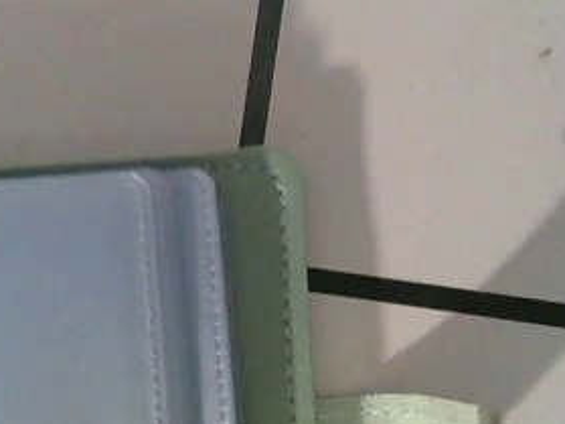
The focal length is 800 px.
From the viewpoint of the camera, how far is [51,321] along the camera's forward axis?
12.1 cm

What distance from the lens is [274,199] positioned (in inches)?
5.11

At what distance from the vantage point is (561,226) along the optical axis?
0.442 feet

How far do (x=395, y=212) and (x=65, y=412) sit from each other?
0.201ft

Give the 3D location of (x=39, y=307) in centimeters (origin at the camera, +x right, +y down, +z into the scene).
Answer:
(-3.8, 1.5, 12.0)

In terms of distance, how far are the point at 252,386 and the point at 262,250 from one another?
0.02m

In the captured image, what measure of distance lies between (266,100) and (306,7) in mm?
16

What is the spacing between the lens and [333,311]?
13.1 cm

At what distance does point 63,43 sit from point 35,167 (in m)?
0.02

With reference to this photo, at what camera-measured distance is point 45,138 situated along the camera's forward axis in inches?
5.05

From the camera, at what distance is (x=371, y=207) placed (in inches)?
5.21

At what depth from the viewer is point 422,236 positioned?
133 millimetres

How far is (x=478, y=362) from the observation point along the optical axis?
133mm

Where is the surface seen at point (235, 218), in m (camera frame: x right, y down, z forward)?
(-0.008, 0.001, 0.129)

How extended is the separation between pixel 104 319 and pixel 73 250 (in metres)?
0.01

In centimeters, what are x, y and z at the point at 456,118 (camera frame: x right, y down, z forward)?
(2.7, -1.5, 13.4)

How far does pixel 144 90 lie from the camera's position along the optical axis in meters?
0.13
